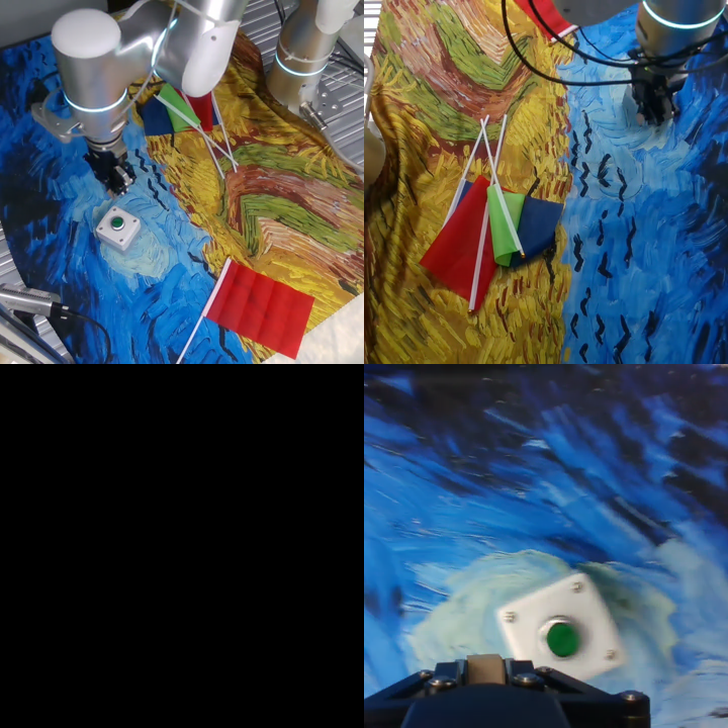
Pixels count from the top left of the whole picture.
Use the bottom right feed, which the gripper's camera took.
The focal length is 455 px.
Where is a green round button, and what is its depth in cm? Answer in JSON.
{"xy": [563, 629], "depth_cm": 30.3}
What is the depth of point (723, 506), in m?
0.374
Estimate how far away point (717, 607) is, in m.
0.375
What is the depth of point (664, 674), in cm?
37.8
